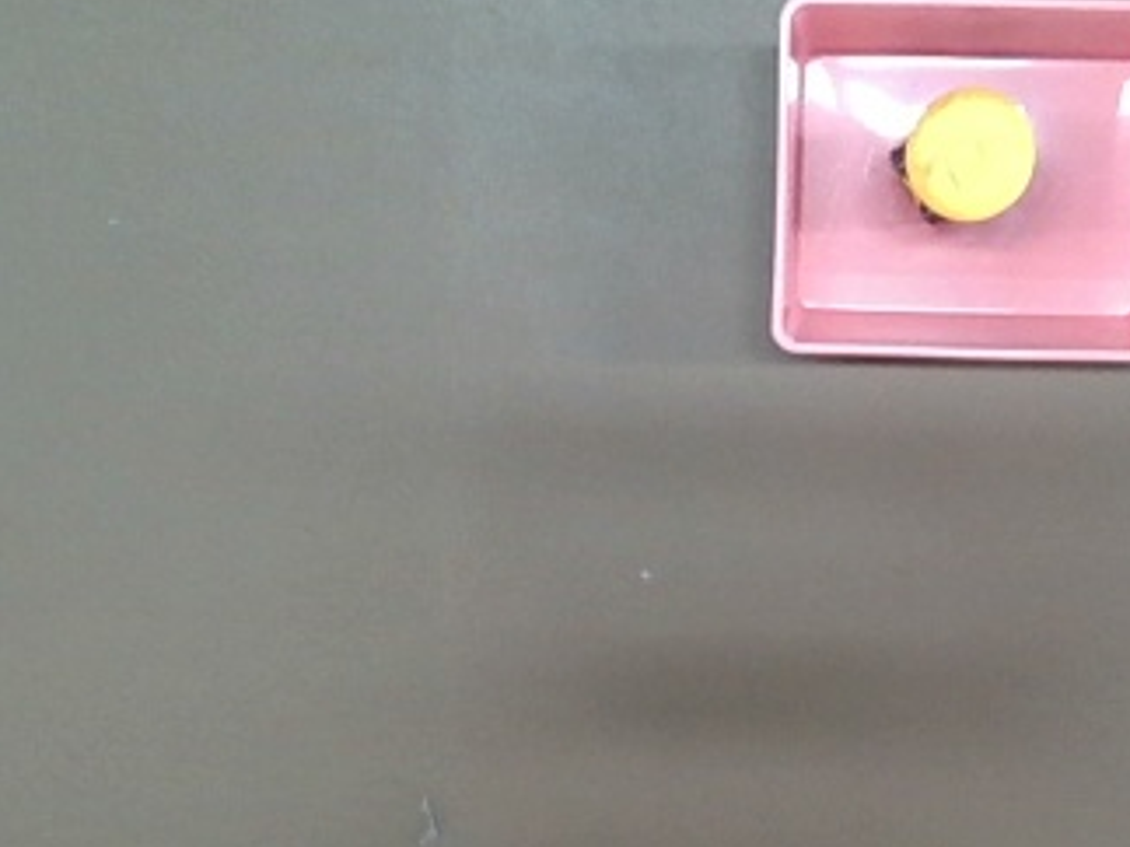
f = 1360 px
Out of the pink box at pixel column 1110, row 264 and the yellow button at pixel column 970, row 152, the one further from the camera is the pink box.
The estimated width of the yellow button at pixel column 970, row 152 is 39 mm.
